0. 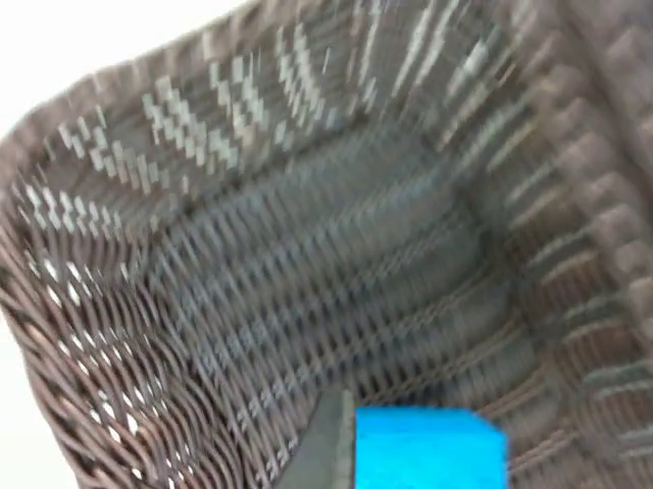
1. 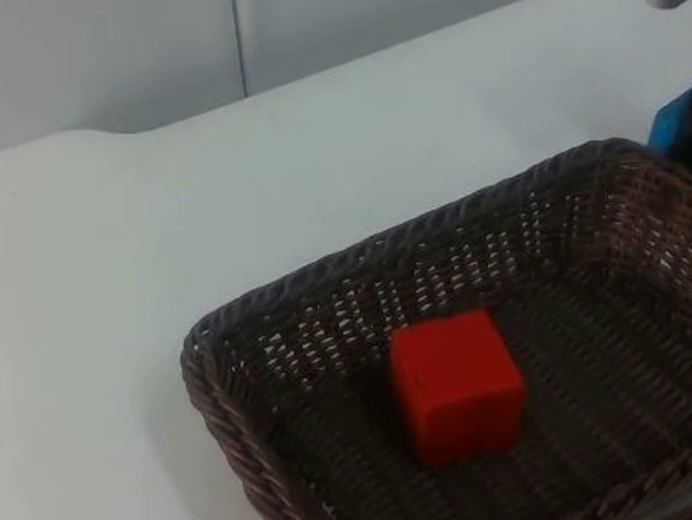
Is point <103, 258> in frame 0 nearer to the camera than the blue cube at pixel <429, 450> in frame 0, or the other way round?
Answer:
the blue cube at pixel <429, 450> in frame 0
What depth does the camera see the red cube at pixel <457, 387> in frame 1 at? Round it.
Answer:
roughly 18 in
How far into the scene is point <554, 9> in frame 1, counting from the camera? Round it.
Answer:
roughly 31 in
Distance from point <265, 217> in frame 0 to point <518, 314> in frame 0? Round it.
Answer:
roughly 4 in
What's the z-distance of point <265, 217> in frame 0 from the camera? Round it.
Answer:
roughly 10 in
